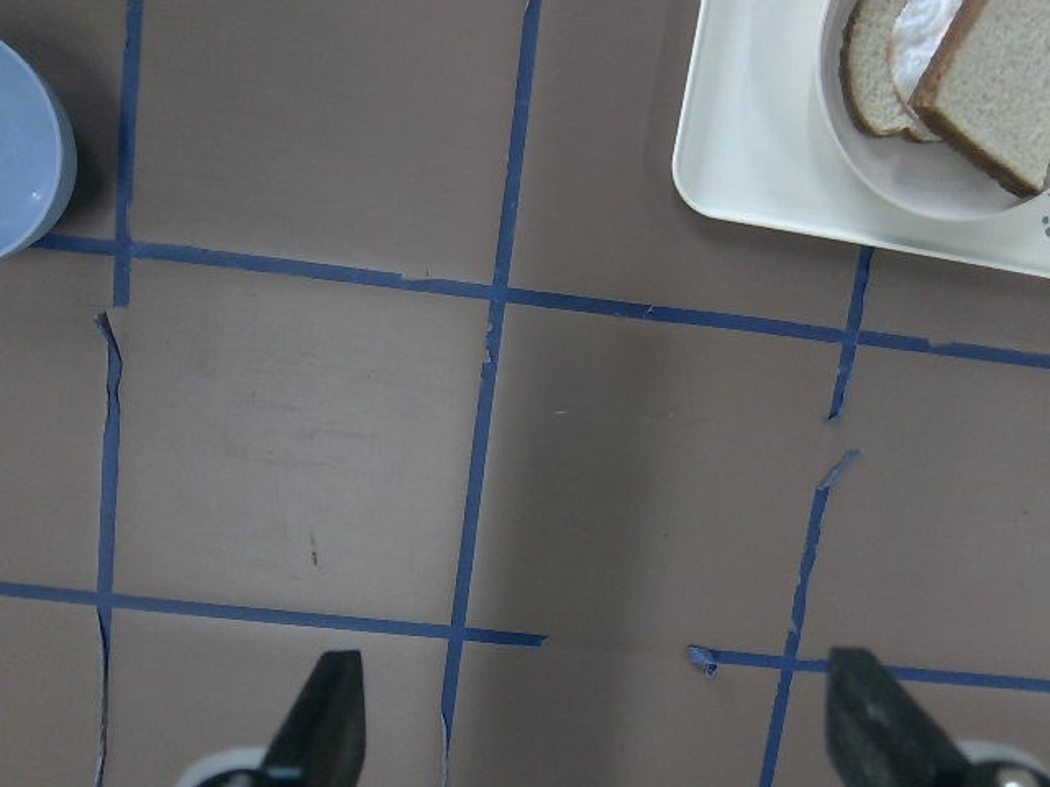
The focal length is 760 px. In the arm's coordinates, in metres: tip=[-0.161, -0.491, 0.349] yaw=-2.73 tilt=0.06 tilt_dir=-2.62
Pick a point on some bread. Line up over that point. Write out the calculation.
Bread: at (981, 94)
Where the gripper would land: (520, 426)
Gap right in the image ≈ 0.274 m
Gap up in the image ≈ 0.198 m
Image right, in the arm's axes = (cos(yaw), sin(yaw)) = (cos(-2.73), sin(-2.73)) = (-0.916, -0.400)
Image up, in the arm's axes = (-sin(yaw), cos(yaw)) = (0.400, -0.916)
Move = gap right * image right + gap up * image up = 0.274 * (-0.916, -0.400) + 0.198 * (0.400, -0.916) = (-0.172, -0.291) m
New position = tip + move = (-0.161, -0.491) + (-0.172, -0.291) = (-0.333, -0.782) m
Length of the move = sqrt((-0.172)^2 + (-0.291)^2) = 0.338 m
Lined up before the move (within 0.02 m)? 0.338 >= 0.02, so no
